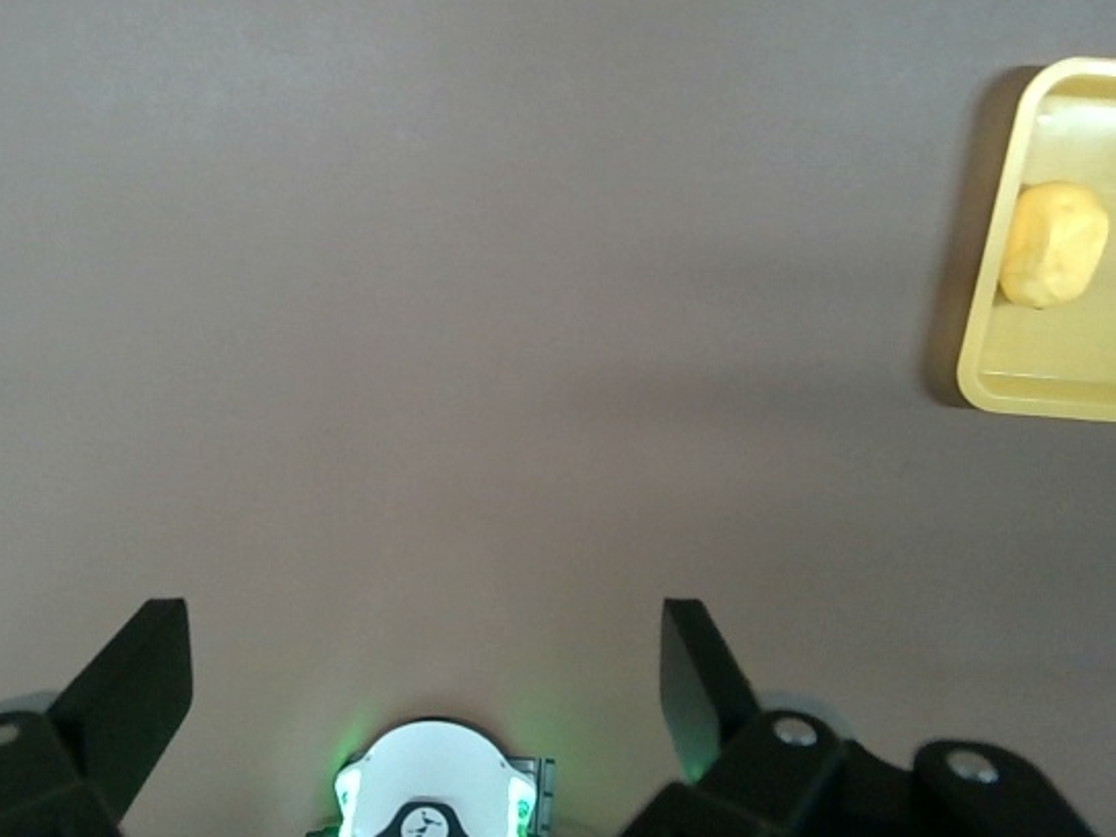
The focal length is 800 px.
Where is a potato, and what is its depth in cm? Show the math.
Location: (1055, 244)
Edges: (1039, 308), (1070, 185)
Apparent size = √((1070 - 1039)² + (308 - 185)²) = 127 px
Real size ≈ 9.2 cm
Depth = focal length × real size / apparent size = 800 × 9.2 / 127 = 58.0 cm
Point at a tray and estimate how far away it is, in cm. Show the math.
Location: (1050, 395)
Edges: (1044, 69), (1044, 414)
Apparent size = 414 - 69 = 345 px
Real size ≈ 25.7 cm
Depth = focal length × real size / apparent size = 800 × 25.7 / 345 = 59.6 cm
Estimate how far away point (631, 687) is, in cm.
71.4
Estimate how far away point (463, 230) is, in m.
0.628
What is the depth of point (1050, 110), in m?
0.587
